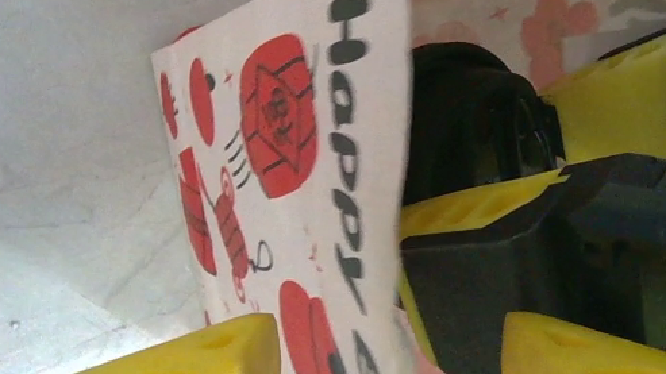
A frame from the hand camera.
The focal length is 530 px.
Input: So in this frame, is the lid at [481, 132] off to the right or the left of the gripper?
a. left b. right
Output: b
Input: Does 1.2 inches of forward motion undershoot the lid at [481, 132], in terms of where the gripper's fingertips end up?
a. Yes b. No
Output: a
